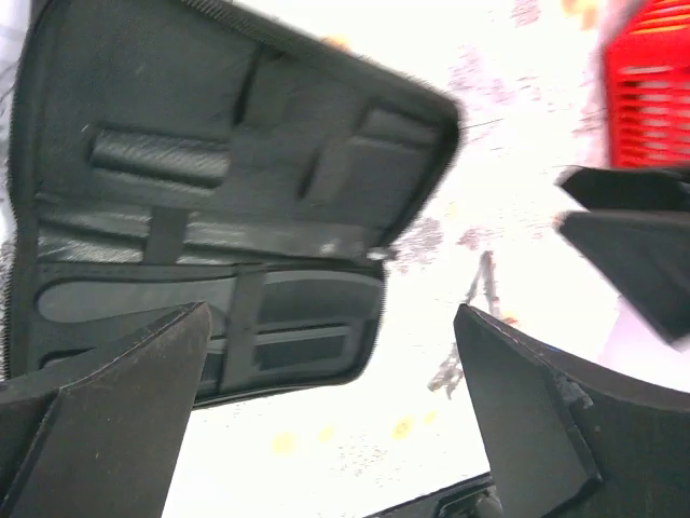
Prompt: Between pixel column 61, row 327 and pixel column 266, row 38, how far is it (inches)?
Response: 6.1 inches

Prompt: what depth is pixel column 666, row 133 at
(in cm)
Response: 40.3 centimeters

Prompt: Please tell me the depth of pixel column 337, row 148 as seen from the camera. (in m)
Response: 0.223 meters

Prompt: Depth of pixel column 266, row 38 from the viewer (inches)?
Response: 6.7 inches

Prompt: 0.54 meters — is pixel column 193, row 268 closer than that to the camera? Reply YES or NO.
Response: YES

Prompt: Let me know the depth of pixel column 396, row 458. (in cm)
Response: 43.3 centimeters

